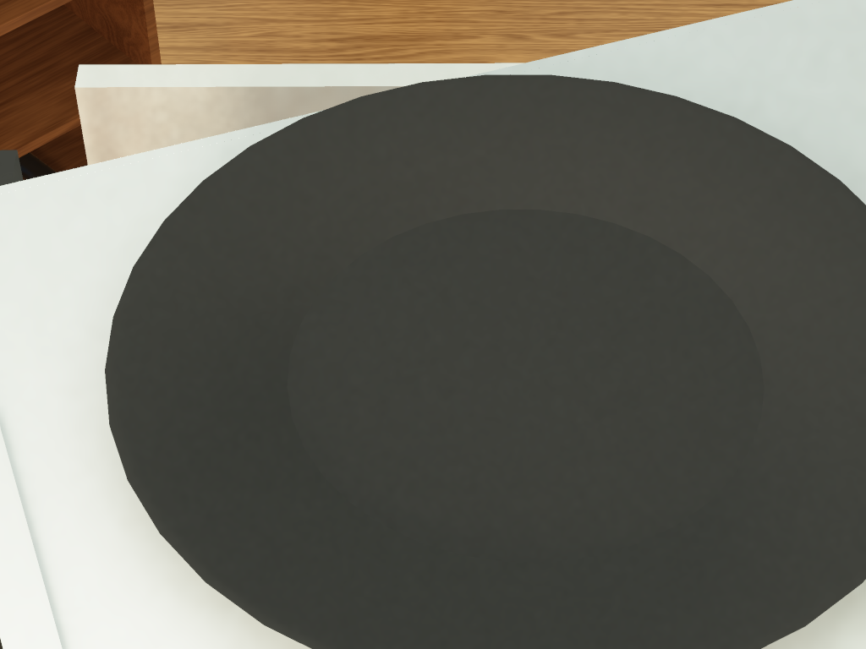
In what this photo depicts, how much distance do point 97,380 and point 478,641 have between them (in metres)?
0.152

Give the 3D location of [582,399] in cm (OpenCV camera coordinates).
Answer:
(4.3, 2.2, 61.6)

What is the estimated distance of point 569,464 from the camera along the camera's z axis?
0.599m

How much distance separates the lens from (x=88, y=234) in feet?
2.201

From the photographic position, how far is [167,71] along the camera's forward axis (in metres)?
1.216

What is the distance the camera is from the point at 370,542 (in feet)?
1.893

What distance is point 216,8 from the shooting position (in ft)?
9.109

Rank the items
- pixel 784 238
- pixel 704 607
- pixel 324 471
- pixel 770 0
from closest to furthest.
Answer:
pixel 704 607 → pixel 324 471 → pixel 784 238 → pixel 770 0

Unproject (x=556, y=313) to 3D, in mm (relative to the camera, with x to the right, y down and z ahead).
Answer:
(37, -3, 640)

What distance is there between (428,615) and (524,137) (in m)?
0.190

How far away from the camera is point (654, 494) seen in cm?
59.1

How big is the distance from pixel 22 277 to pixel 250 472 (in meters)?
0.116

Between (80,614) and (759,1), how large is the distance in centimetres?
232.3

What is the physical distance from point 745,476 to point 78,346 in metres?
0.202

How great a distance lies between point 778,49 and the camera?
0.731 meters

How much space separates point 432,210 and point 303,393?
8.4 cm

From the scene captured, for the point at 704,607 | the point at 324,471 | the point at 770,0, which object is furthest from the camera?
the point at 770,0

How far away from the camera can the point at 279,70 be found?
1216 mm

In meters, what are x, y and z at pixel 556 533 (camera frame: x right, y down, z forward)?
(0.034, 0.057, 0.582)

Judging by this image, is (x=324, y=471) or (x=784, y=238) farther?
(x=784, y=238)

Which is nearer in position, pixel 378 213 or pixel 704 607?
pixel 704 607

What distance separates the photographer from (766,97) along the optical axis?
2.341 ft
